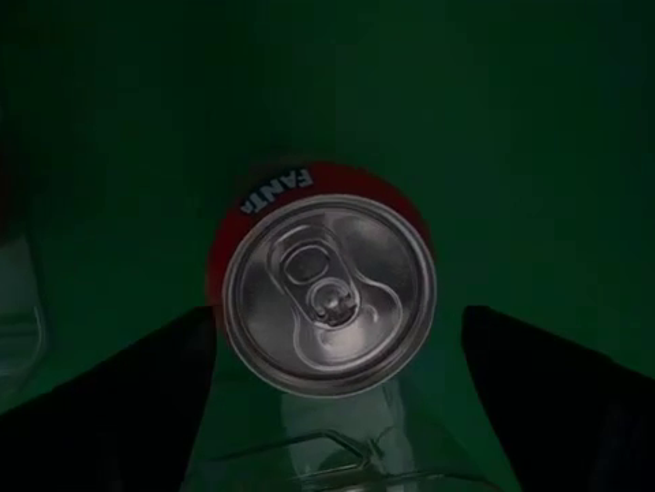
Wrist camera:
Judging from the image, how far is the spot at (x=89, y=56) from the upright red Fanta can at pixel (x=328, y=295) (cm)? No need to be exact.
Straight-line distance, the spot at (x=89, y=56) to the upright red Fanta can at pixel (x=328, y=295): 17 centimetres.

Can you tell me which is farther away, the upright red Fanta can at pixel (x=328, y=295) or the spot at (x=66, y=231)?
Between the upright red Fanta can at pixel (x=328, y=295) and the spot at (x=66, y=231), the object deeper in the scene is the spot at (x=66, y=231).

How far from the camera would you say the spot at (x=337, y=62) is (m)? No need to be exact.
The spot at (x=337, y=62) sits 0.21 metres from the camera.

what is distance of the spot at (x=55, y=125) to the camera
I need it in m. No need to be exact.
The distance from the camera to the spot at (x=55, y=125) is 0.20 metres.

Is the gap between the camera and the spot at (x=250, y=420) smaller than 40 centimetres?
Yes.

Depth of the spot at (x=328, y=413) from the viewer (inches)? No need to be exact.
The spot at (x=328, y=413) has a depth from the camera of 10 inches.

